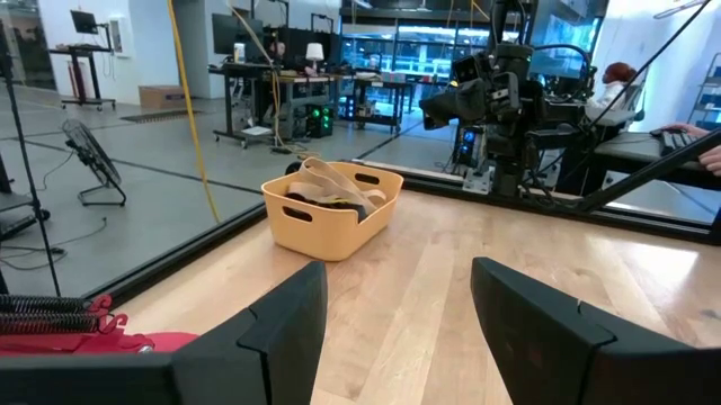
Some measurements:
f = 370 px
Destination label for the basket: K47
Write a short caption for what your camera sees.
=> Robot gripper facing a basket in a lab
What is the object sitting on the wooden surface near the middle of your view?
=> It is a yellow-orange plastic basket with slots in its sides and some strap-like material inside.
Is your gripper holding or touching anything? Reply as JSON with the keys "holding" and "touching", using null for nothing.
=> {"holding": null, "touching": null}
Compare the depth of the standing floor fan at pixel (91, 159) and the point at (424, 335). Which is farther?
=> The standing floor fan at pixel (91, 159)
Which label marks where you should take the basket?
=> The basket should go to the place labelled K47.
